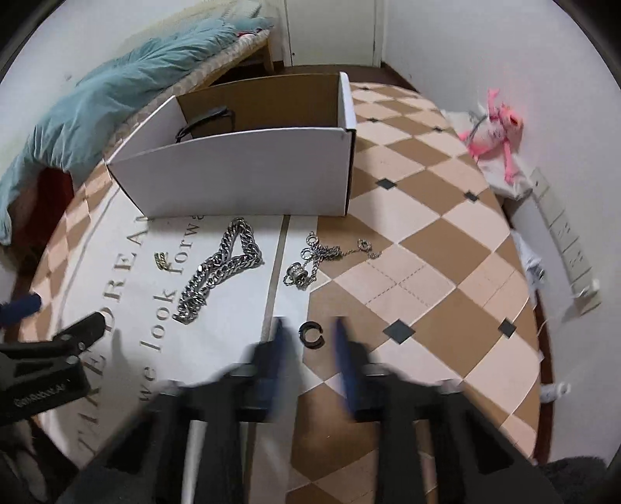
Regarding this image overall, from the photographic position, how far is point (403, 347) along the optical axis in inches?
4.81

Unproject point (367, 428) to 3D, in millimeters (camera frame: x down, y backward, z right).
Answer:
(87, -102, 31)

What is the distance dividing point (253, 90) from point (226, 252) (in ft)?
0.53

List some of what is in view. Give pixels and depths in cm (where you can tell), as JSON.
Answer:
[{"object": "heavy silver chain", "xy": [221, 264]}, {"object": "patterned tablecloth", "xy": [408, 248], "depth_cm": 15.4}, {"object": "small gold charm", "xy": [163, 260], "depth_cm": 16.1}, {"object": "black C-shaped ring", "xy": [311, 333]}, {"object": "white cardboard box", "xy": [248, 171], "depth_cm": 13.7}]

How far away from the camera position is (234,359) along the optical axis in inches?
4.91

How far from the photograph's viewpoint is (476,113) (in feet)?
2.02

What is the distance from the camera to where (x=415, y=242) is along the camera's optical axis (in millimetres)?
156

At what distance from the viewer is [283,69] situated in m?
1.68

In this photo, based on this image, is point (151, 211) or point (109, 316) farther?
point (151, 211)

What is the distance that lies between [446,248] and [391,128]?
0.549 ft

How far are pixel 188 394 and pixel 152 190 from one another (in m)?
0.15

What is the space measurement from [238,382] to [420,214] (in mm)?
166

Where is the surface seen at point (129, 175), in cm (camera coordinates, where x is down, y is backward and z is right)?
(-6.7, -13.5, -13.5)

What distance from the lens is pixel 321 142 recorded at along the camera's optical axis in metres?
0.12

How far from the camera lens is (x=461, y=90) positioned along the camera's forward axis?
27.64 inches

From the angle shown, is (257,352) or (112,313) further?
(112,313)

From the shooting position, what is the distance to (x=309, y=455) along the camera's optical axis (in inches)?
3.78
